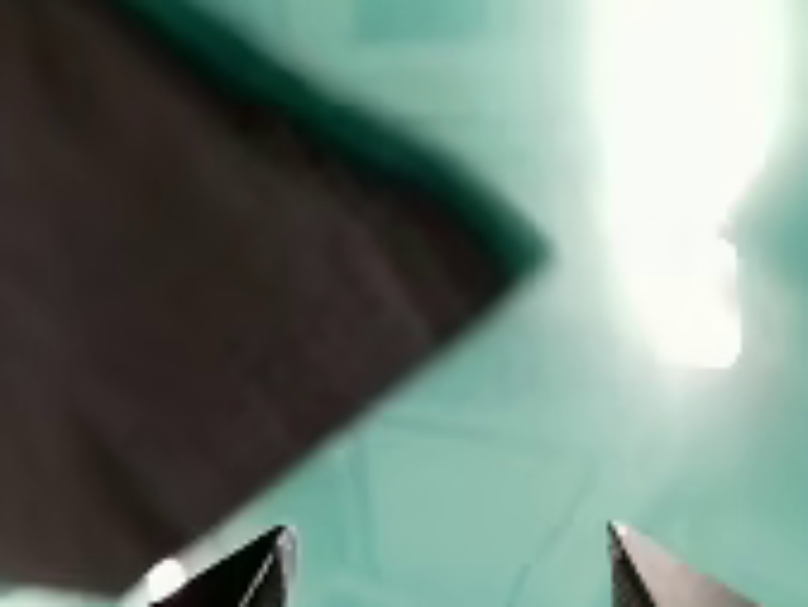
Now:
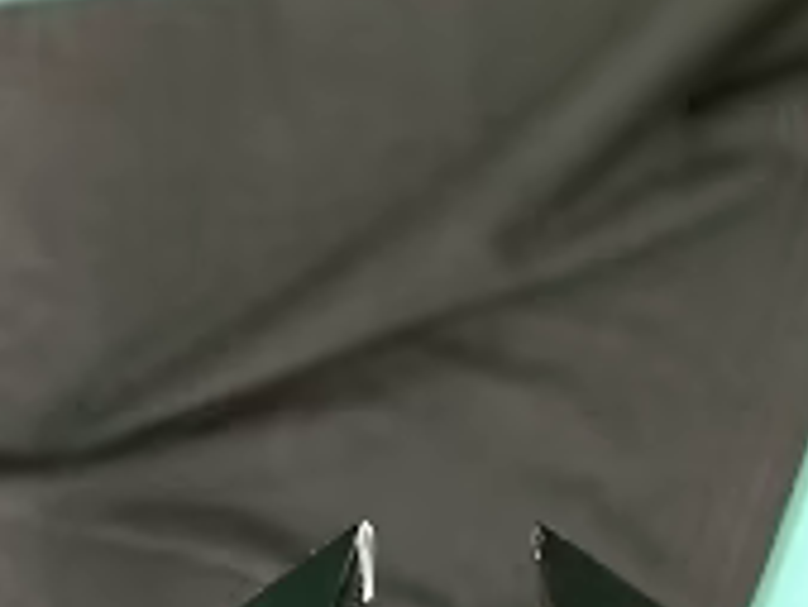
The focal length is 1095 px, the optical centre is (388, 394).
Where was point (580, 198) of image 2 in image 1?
out of view
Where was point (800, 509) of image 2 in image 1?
out of view
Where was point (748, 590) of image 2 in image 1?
out of view
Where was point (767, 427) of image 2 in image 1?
out of view
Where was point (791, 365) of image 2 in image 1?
out of view
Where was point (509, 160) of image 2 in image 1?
out of view
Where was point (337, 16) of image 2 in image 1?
out of view
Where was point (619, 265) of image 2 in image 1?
out of view
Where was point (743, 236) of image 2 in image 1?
out of view
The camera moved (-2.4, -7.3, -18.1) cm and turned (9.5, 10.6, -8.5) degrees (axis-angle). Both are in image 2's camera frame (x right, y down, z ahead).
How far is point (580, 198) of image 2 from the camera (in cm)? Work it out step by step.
In image 1: out of view, so can't triangulate
Depth ≈ 33.8 cm
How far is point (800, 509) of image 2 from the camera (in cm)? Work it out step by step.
In image 1: out of view, so can't triangulate
Depth ≈ 33.8 cm
